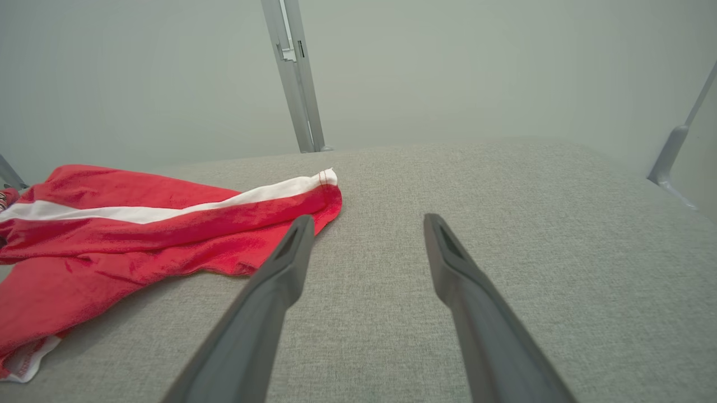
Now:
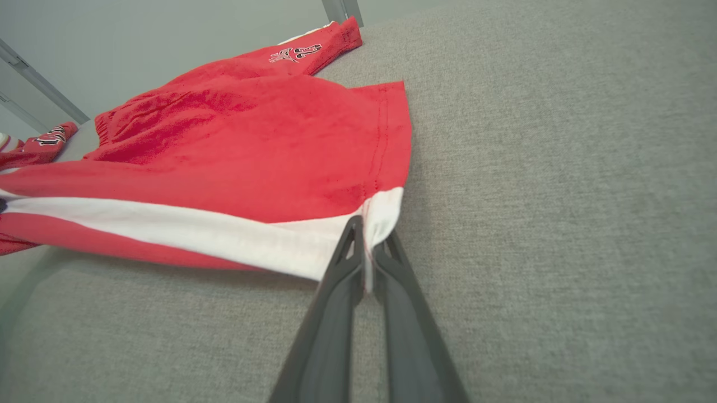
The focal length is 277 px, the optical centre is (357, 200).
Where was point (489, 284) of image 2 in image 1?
[416, 384]
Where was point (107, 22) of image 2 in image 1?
[77, 94]
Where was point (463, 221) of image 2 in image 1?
[399, 334]
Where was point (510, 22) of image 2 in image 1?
[432, 177]
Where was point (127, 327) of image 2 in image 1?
out of view
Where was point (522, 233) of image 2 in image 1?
[437, 345]
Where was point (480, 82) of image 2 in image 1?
[412, 223]
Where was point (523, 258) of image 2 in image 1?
[437, 364]
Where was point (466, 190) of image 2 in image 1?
[401, 309]
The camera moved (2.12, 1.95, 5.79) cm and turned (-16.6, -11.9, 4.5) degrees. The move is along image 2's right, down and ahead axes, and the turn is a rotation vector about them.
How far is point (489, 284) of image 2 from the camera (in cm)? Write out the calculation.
Match in image 1: (416, 384)
Lens distortion: small
With the camera's turn undone = (416, 384) rotated by (16.6, 11.9, -4.5) degrees = (478, 286)
Shift in x = 478 - 489 = -11 px
Pixels from centre = 478 - 357 = 121 px
Depth = (focal length * move right - pixels from centre * move ahead) / shift = (277 * 2.12 - 121 * 5.79) / (-11) = (587.24 - 700.59) / (-11) = -113.35 / (-11) = 10.3 cm
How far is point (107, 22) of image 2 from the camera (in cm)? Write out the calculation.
Match in image 1: (77, 94)
Lens distortion: too large to triangulate
Depth: about 61.9 cm
